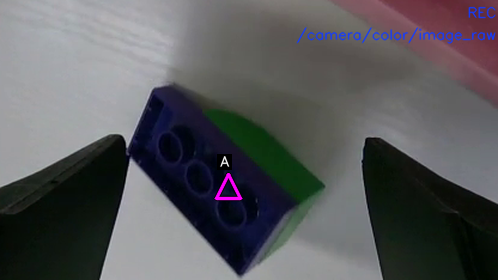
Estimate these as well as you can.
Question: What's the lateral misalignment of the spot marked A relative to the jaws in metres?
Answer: left: 0.005

